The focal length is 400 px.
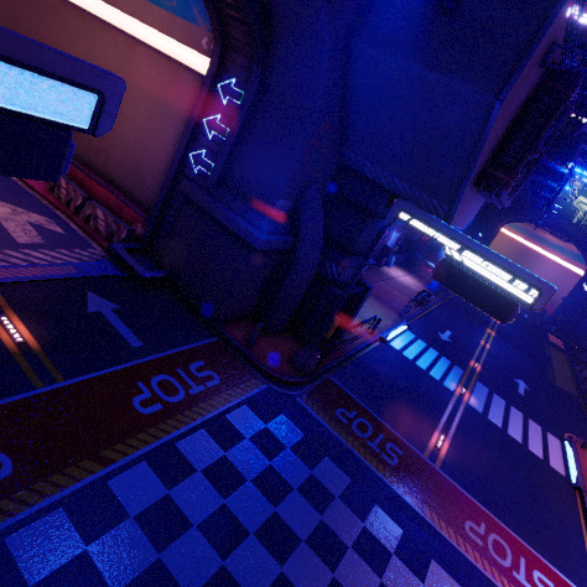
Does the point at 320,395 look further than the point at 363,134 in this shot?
Yes

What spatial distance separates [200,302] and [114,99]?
1064cm

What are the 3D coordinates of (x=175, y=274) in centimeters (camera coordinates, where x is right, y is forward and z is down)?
(-474, 1614, -84)

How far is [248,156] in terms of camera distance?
14206 millimetres

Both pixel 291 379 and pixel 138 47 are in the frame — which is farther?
pixel 138 47

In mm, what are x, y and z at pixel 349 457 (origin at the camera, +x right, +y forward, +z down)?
(1775, 12722, 5032)

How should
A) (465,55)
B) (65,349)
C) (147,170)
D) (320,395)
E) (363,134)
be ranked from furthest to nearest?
1. (147,170)
2. (320,395)
3. (363,134)
4. (65,349)
5. (465,55)

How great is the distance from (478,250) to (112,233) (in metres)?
14.3

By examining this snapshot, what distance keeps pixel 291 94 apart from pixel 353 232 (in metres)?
5.95

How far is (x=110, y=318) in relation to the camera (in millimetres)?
12975

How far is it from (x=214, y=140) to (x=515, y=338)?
113ft

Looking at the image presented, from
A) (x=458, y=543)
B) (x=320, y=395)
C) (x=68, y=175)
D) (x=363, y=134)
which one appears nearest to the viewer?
(x=458, y=543)

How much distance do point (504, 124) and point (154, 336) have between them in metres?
12.6

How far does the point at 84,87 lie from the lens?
200 inches

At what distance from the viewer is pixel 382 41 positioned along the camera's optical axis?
1096 centimetres

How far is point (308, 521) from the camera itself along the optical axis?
10.1 metres

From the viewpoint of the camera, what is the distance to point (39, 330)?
11220mm

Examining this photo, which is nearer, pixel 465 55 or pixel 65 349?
pixel 465 55

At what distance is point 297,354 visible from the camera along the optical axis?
15170 mm

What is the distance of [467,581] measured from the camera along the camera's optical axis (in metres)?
10.8

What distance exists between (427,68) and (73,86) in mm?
9235

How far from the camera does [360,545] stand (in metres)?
10.2

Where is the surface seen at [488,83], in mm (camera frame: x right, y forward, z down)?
(5068, 9686, -5462)
